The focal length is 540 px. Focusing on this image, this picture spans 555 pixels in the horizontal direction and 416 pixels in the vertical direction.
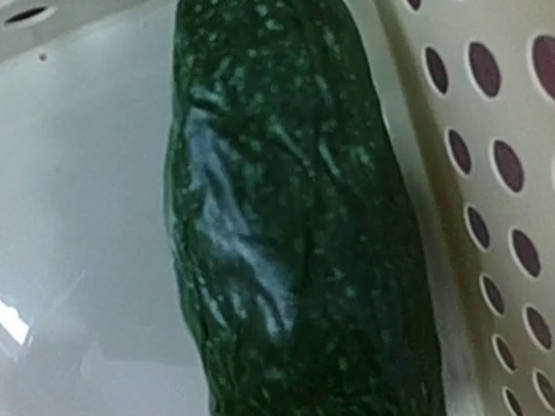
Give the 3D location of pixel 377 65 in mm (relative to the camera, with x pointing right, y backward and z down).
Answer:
(19, -97, -27)

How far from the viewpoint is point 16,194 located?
100 millimetres

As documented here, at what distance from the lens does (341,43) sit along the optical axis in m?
0.073

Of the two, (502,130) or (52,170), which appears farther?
(52,170)

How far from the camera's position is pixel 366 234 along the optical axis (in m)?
0.073

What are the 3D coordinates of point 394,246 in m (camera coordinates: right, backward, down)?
(0.017, -0.076, 0.006)

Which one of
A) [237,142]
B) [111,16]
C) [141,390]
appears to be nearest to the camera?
[237,142]

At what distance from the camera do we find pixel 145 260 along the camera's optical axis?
107 millimetres

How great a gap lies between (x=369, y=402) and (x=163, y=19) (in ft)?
0.248

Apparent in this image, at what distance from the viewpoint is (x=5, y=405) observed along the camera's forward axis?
0.112m

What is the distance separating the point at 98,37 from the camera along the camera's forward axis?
0.094 meters

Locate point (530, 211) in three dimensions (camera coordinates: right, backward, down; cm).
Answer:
(3.7, -7.2, 0.1)

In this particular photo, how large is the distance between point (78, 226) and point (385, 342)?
64mm

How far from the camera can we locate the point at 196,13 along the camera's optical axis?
73mm

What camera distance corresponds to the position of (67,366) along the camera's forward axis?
0.111 m

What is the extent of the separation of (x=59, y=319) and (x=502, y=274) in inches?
3.54

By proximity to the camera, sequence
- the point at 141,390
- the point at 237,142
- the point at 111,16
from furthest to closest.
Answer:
1. the point at 141,390
2. the point at 111,16
3. the point at 237,142

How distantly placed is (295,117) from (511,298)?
0.052 metres

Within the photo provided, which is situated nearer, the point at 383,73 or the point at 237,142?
the point at 237,142

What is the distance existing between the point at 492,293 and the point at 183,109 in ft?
0.217

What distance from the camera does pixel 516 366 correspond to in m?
0.097

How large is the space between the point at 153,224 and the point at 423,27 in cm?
6.3
